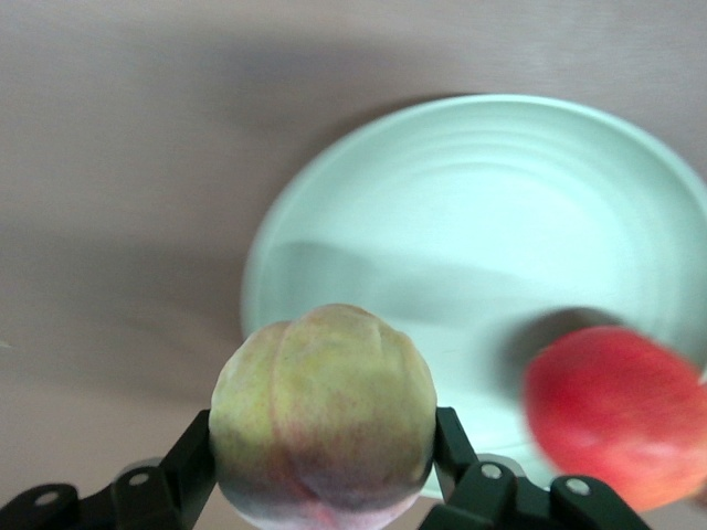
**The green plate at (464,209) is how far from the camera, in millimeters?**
around 203 millimeters

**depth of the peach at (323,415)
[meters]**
around 0.131 meters

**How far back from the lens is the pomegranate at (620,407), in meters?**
around 0.179 meters

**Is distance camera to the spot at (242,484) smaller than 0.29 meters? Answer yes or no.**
yes

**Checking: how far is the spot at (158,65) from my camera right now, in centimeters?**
around 20.0 centimeters

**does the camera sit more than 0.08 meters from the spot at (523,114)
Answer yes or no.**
yes

